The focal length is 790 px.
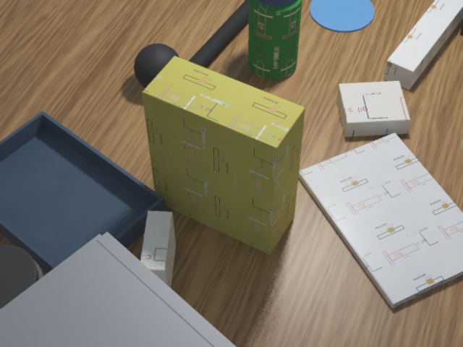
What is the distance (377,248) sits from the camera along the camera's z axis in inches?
36.73

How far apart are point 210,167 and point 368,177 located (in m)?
0.236

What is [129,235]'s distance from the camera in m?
0.933

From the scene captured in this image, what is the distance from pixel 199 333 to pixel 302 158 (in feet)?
1.461

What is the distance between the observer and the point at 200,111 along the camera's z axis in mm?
820

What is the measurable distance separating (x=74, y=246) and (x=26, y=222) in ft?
0.239

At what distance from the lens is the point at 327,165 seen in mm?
1013

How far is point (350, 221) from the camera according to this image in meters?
0.957

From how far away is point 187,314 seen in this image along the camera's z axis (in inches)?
25.23

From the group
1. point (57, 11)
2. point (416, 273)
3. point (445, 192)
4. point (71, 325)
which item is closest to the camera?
point (71, 325)

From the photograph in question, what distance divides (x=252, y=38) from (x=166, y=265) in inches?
14.74

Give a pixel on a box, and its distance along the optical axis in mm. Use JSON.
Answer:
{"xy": [224, 152], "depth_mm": 838}

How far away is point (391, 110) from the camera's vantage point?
1.047 meters

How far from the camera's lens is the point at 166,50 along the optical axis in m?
1.070

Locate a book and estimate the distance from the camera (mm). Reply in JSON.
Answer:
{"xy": [391, 217], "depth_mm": 961}

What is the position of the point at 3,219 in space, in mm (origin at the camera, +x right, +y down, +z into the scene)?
(-280, 56, 970)

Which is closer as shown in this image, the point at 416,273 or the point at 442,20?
the point at 416,273

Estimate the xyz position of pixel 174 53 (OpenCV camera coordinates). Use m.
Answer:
(-0.078, -0.165, 1.080)

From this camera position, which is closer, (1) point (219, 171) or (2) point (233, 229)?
(1) point (219, 171)
